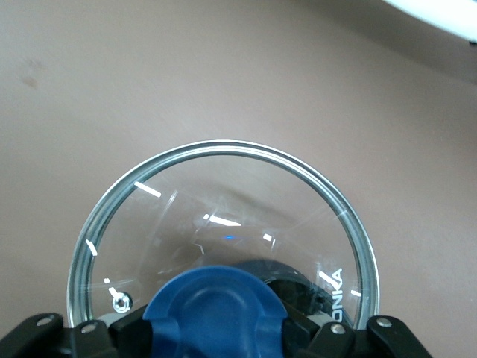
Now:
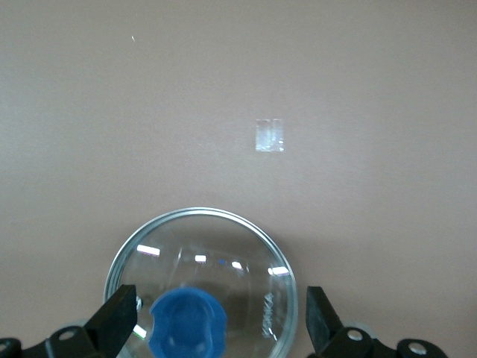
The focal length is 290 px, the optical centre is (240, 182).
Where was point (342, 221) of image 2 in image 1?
[62, 156]
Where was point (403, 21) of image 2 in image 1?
[165, 24]
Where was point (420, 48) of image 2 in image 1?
[170, 49]
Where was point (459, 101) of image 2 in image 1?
[183, 98]
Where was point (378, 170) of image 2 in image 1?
[104, 128]
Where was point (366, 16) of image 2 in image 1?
[139, 10]
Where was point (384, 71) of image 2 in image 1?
[137, 57]
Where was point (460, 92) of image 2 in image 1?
[187, 92]
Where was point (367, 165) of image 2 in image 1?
[96, 122]
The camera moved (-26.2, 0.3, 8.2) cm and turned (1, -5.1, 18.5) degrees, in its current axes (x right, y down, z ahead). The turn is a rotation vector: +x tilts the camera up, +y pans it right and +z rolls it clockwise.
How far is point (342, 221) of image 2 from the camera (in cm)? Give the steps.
In image 1: (62, 156)
Lens distortion: small
Corrected for the turn = (62, 156) rotated by (-1, 5.1, -18.5) degrees = (97, 213)
Parallax in x = 97 - 342 = -245 px
Pixels from centre = 97 - 240 = -143 px
Depth = (focal length * move right - pixels from centre * move ahead) / parallax = (290 * (-26.2) - (-143) * 8.2) / (-245) = (-7598 - (-1172.6)) / (-245) = -6425.4 / (-245) = 26.2 cm
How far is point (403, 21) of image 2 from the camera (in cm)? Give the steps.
In image 1: (165, 24)
Lens distortion: small
Corrected for the turn = (165, 24) rotated by (-1, 5.1, -18.5) degrees = (149, 61)
Parallax in x = 149 - 403 = -254 px
Pixels from centre = 149 - 240 = -91 px
Depth = (focal length * move right - pixels from centre * move ahead) / parallax = (290 * (-26.2) - (-91) * 8.2) / (-254) = (-7598 - (-746.2)) / (-254) = -6851.8 / (-254) = 27.0 cm
